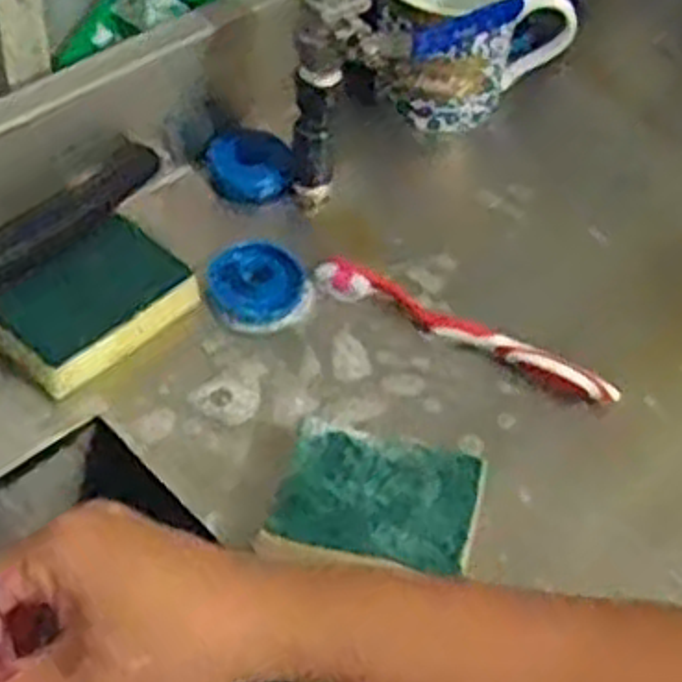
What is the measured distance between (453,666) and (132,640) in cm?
10.3

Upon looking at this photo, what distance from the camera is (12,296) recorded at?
25.08 inches

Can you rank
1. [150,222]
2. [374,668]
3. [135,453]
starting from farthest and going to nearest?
[150,222] > [135,453] > [374,668]

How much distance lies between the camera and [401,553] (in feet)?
1.777

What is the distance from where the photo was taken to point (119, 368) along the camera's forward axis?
0.612 metres

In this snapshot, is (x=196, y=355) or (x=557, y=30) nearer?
(x=196, y=355)

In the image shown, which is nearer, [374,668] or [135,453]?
[374,668]

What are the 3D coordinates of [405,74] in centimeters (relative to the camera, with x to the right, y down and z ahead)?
(4.2, -17.5, 74.0)

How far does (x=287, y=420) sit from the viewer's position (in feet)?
2.032

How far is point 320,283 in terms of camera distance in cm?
66.6

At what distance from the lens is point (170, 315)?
62.9 cm

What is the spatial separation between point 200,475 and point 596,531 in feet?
0.675

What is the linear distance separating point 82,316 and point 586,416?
0.941 feet

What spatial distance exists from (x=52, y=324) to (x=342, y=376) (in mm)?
165

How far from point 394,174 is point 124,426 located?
26.7cm

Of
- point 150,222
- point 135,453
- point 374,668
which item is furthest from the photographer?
point 150,222

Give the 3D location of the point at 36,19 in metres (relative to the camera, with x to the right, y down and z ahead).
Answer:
(-0.184, -0.193, 0.678)

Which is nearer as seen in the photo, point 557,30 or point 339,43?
point 339,43

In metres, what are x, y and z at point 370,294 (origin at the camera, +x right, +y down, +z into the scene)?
(0.017, -0.027, 0.668)

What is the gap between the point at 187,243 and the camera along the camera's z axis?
73.9 cm

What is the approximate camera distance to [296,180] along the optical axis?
2.302 ft

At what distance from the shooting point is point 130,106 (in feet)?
2.237

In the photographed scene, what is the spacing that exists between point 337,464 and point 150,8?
343 millimetres
